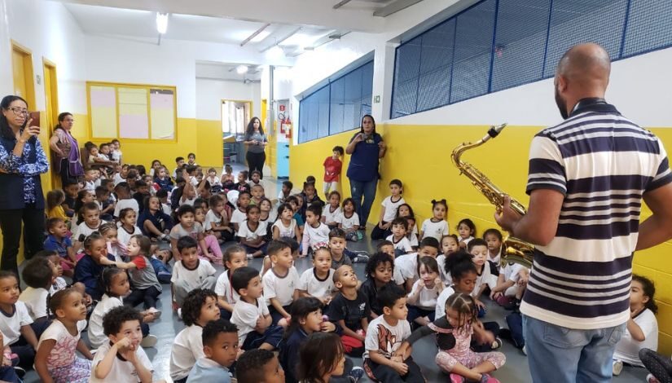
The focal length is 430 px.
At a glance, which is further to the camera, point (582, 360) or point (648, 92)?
point (648, 92)

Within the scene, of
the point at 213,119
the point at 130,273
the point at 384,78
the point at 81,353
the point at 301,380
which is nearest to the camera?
the point at 301,380

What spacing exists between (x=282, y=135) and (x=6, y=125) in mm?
9307

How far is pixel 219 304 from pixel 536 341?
222 centimetres

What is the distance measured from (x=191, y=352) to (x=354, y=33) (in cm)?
641

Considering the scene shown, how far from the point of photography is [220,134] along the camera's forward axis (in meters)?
15.0

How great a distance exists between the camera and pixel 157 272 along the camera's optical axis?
4.07 meters

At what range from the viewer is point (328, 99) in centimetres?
909

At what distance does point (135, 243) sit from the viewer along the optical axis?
394 centimetres

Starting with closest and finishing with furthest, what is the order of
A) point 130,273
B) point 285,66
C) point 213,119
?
1. point 130,273
2. point 285,66
3. point 213,119

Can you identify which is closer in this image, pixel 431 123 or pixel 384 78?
pixel 431 123

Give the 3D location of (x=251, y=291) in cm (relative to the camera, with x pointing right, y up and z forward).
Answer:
(-54, -63, 276)

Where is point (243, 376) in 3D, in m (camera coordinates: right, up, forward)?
(-0.37, -0.74, 1.75)

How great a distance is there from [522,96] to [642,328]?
2.10m

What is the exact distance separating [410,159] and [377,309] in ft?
9.63

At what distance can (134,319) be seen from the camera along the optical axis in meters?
2.16

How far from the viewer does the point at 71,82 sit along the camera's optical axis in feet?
28.0

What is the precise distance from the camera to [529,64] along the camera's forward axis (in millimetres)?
3949

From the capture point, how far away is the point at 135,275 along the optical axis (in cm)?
356

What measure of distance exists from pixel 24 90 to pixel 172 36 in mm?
6181

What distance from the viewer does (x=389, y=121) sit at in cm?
634

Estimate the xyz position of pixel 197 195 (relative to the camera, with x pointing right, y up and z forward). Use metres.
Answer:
(-2.09, -0.07, 6.56)

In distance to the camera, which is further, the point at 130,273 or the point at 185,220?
the point at 185,220
